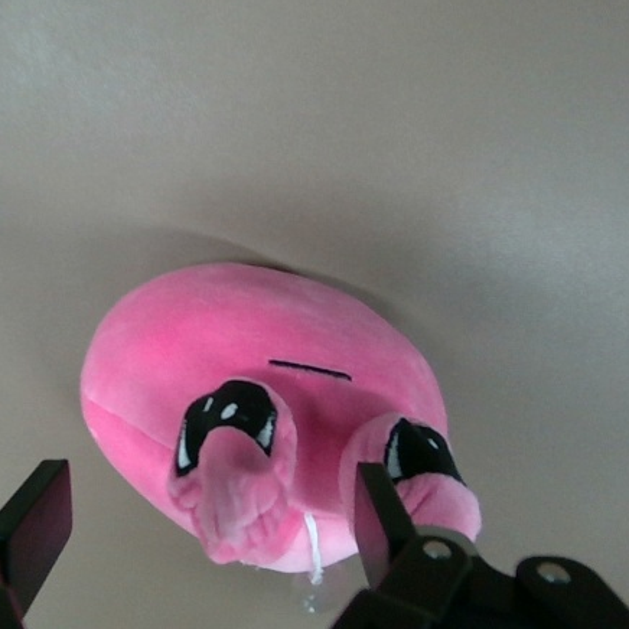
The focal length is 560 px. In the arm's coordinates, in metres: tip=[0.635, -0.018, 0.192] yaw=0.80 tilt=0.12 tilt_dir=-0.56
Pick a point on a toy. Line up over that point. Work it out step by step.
Toy: at (244, 384)
Where the gripper would land: (213, 480)
Gap right in the image ≈ 0.011 m
Gap up in the image ≈ 0.019 m
Image right, in the arm's axes = (cos(yaw), sin(yaw)) = (cos(0.80), sin(0.80)) = (0.697, 0.717)
Image up, in the arm's axes = (-sin(yaw), cos(yaw)) = (-0.717, 0.697)
Move = gap right × image right + gap up × image up = 0.011 × (0.697, 0.717) + 0.019 × (-0.717, 0.697) = (-0.006, 0.021) m
Target = tip + move = (0.635, -0.018) + (-0.006, 0.021) = (0.629, 0.003) m
Distance to move = √((-0.006)² + 0.021²) = 0.022 m
Already lined up (within 0.02 m)? 0.022 ≥ 0.02, so no
